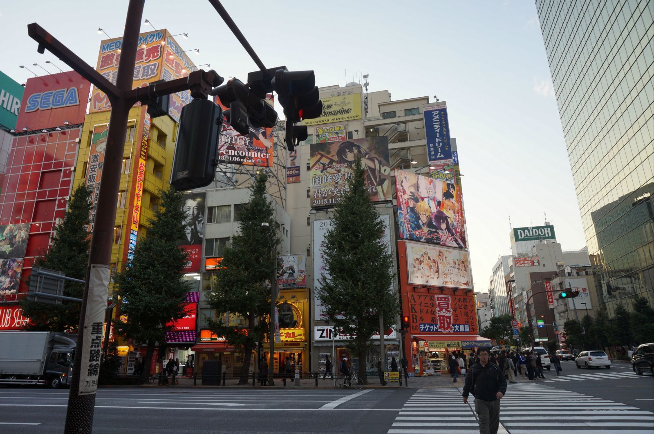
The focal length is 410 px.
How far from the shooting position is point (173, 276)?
27.3m

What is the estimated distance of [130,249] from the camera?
35094 millimetres

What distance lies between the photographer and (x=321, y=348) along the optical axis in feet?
111

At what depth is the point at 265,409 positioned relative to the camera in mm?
12000

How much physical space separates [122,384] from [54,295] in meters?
14.2

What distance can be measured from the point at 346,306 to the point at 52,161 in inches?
1415

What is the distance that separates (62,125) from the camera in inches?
1699

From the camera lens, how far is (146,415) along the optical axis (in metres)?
11.1

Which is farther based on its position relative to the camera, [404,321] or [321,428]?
[404,321]

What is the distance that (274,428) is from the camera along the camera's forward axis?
8.89 m

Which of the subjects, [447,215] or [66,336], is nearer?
[66,336]

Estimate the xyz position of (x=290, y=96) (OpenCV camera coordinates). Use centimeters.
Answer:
(-36, -120, 411)

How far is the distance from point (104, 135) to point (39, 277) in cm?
3162

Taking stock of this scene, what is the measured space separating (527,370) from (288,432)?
21189mm

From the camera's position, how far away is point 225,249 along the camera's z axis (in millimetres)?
28109

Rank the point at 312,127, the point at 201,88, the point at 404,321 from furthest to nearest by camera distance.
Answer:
the point at 312,127 → the point at 404,321 → the point at 201,88

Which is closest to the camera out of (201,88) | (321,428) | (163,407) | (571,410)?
(201,88)

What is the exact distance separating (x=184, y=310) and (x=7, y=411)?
16.5 meters

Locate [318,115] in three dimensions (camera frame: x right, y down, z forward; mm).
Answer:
(-92, -1117, 4523)

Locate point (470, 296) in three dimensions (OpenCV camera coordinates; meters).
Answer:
(13.84, 7.70, 39.66)

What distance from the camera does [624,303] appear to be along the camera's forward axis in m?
52.9

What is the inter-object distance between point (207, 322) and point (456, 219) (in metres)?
26.2

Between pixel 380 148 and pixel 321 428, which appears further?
pixel 380 148
